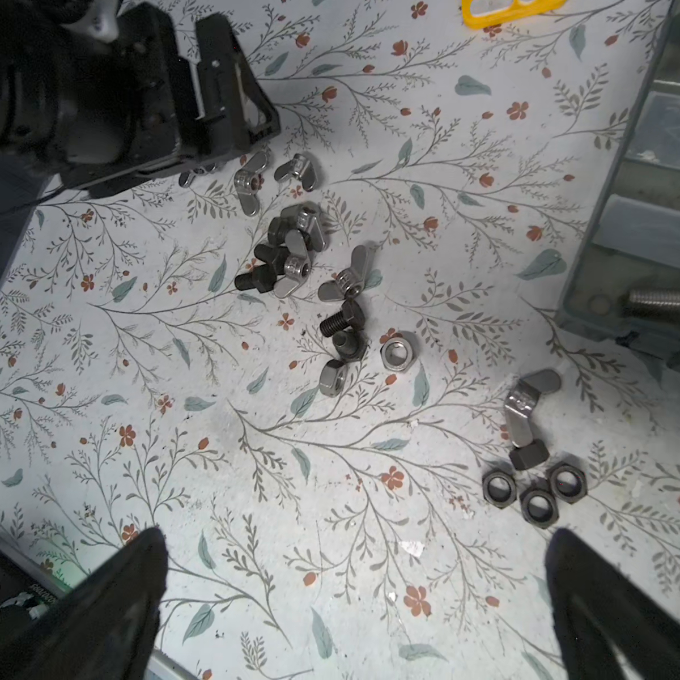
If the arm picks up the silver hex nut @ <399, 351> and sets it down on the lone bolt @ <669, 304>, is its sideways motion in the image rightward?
yes
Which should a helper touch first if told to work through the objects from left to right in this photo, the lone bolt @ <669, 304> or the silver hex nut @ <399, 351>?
the silver hex nut
